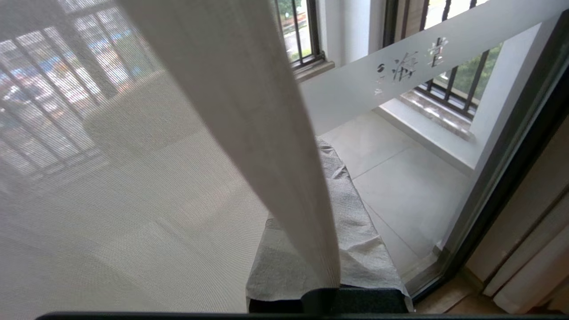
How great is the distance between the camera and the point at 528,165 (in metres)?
0.764

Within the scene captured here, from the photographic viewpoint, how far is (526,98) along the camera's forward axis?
2.092ft

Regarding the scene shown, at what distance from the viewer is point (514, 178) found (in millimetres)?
792

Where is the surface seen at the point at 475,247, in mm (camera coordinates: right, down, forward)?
(690, 293, 1073)

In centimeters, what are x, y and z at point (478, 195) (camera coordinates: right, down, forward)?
(56.6, 8.2, 86.6)

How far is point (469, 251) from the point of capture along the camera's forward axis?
1084mm

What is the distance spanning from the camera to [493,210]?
2.925 feet

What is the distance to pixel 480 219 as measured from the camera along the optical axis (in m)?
0.933

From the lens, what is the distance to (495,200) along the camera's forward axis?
0.856 m

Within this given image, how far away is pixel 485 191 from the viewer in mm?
847

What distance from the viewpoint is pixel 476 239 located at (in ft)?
3.338
